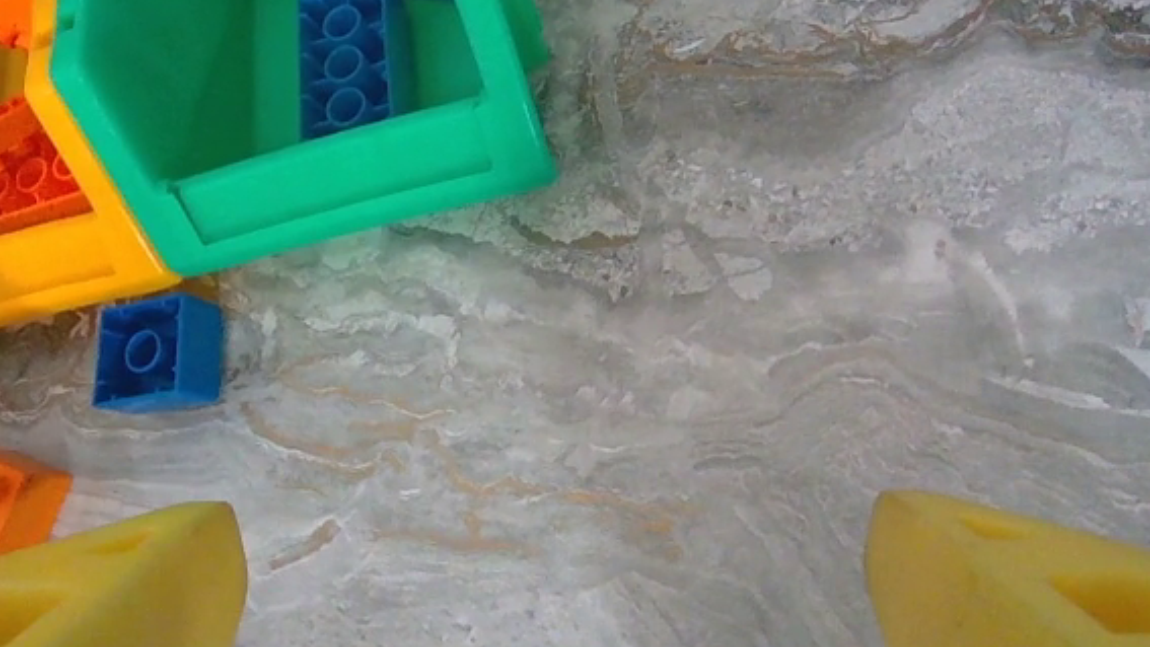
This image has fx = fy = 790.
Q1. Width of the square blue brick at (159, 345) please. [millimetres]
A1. 37 mm

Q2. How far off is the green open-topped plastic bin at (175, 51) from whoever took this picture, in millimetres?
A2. 246 mm

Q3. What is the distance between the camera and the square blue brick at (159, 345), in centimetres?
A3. 24.2 cm

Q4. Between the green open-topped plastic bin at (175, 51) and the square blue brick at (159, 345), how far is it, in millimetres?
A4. 91 mm

